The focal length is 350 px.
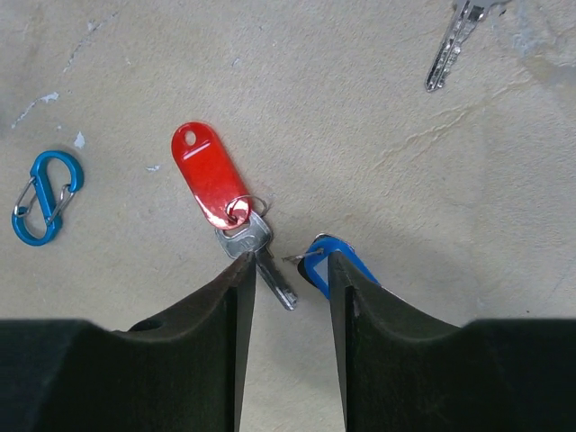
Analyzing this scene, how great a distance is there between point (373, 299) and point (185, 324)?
4.7cm

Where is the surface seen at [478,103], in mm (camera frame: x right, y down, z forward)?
(69, -44, 131)

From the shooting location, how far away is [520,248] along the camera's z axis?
0.470 feet

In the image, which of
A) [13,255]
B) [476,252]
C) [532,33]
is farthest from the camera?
[13,255]

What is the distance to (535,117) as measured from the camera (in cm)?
13.0

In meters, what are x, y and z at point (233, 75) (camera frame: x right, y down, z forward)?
(-0.024, -0.059, 0.142)

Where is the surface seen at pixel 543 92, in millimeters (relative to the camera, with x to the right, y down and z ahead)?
(91, -47, 127)

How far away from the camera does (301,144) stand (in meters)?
0.145

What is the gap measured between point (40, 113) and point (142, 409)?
0.164 m

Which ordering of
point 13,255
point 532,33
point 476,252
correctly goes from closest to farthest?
point 532,33 → point 476,252 → point 13,255

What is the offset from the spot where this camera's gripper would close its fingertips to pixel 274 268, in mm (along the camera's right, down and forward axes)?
(-8, 6, 12)

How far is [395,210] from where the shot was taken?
0.147m

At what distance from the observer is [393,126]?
0.453 feet

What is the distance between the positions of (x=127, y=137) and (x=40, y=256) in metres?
0.082

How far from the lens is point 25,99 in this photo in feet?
0.518

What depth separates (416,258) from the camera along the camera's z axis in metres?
0.151

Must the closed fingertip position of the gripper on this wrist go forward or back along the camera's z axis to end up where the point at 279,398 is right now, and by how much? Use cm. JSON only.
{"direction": "forward", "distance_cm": 3.2}

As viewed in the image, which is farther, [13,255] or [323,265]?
[13,255]

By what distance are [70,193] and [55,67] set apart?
0.183 feet

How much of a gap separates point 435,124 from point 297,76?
0.186ft

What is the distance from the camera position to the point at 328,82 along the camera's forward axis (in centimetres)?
13.7

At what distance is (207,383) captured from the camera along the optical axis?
6.9 cm

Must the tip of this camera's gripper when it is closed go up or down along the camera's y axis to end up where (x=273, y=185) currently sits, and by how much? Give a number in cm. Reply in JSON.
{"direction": "up", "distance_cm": 3.1}

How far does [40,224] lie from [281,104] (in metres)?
0.134

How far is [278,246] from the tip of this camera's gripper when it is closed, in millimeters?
12

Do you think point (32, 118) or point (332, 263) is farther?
point (32, 118)
